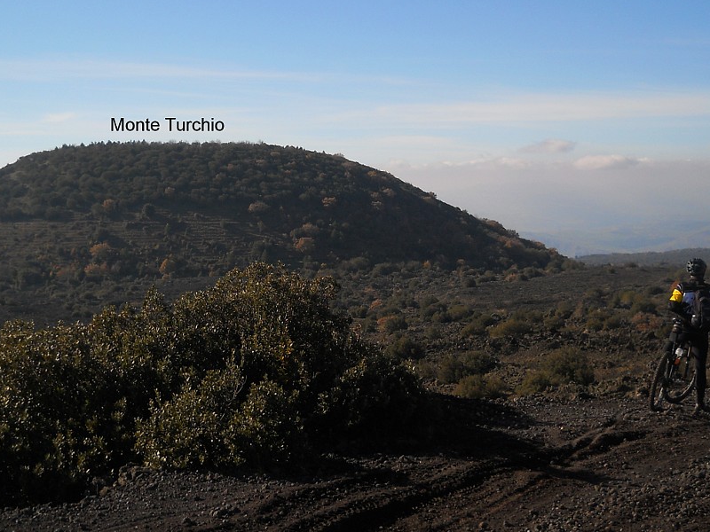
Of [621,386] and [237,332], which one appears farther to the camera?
[621,386]

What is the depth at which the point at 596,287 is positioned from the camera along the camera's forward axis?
1280 inches

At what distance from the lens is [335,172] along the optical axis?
57.5 meters

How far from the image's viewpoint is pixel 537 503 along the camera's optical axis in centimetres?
570

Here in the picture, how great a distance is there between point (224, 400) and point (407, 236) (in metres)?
41.6

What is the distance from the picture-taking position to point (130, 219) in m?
45.8

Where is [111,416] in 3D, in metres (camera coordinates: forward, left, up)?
(8.05, 2.75, -1.70)

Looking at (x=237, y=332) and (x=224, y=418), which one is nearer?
(x=224, y=418)

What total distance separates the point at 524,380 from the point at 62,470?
9.35 meters

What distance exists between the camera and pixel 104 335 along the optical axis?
30.5ft

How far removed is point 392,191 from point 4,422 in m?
48.8

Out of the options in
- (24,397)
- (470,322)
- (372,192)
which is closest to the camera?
(24,397)

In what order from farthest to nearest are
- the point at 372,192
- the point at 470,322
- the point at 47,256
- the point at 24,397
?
1. the point at 372,192
2. the point at 47,256
3. the point at 470,322
4. the point at 24,397

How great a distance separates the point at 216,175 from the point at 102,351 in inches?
1775

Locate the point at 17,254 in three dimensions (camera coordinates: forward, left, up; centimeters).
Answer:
(4083, 1931, 71)

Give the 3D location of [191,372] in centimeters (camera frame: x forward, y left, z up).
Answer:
(803, 185, -121)

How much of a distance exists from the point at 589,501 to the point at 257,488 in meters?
2.81

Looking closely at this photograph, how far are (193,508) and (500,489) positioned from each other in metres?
2.60

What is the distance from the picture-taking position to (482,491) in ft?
19.7

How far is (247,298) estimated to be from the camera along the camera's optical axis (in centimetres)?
919

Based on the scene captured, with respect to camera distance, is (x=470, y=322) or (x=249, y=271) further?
(x=470, y=322)

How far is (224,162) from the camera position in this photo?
55.8 metres

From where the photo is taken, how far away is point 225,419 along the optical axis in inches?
279
